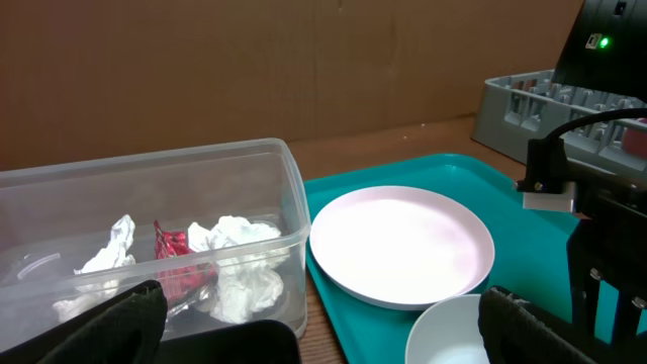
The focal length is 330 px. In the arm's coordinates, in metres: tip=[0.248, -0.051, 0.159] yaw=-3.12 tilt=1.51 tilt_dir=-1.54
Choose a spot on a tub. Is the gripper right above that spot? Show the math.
Tub: pixel (152, 202)
Where the gripper would land: below the picture
Offset right in the picture: about -0.195 m
Offset up in the picture: about 0.237 m
Picture right, in the arm's axes = (cos(yaw), sin(yaw)) = (cos(-3.12), sin(-3.12)) = (-1.000, -0.022)
Picture up, in the arm's axes = (-sin(yaw), cos(yaw)) = (0.022, -1.000)
Move = offset right * picture right + offset up * picture up = -0.195 * (-1.000, -0.022) + 0.237 * (0.022, -1.000) = (0.200, -0.233) m
New position = tip + move = (0.248, -0.051) + (0.200, -0.233) = (0.448, -0.284) m
Distance to move = sqrt(0.200^2 + (-0.233)^2) = 0.307 m
Lined up (within 0.02 m)? 0.307 >= 0.02, so no
